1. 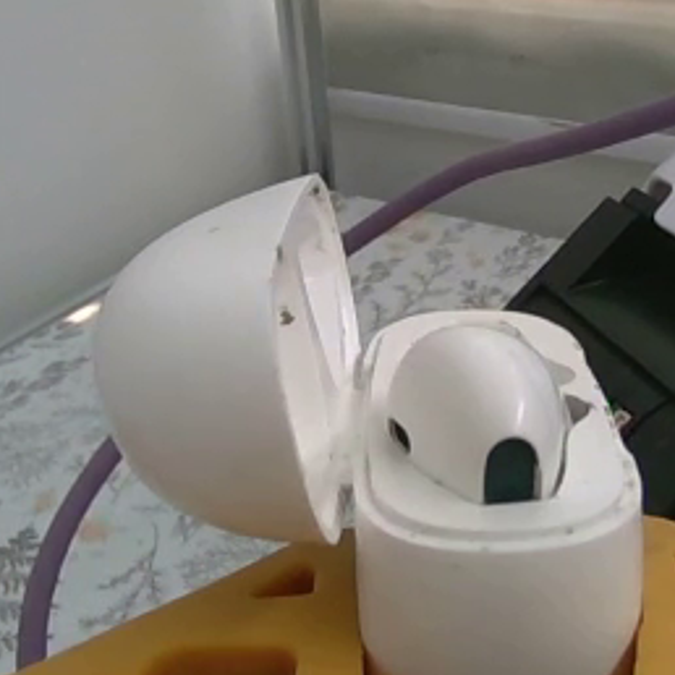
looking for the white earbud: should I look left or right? Right
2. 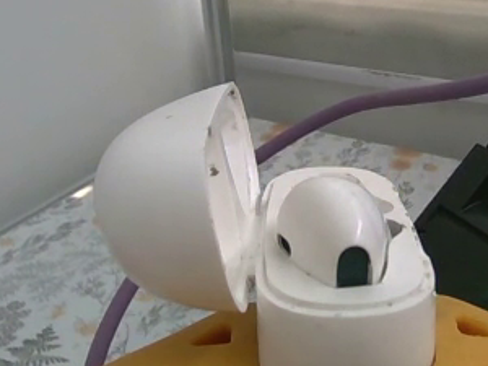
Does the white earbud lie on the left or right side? Right
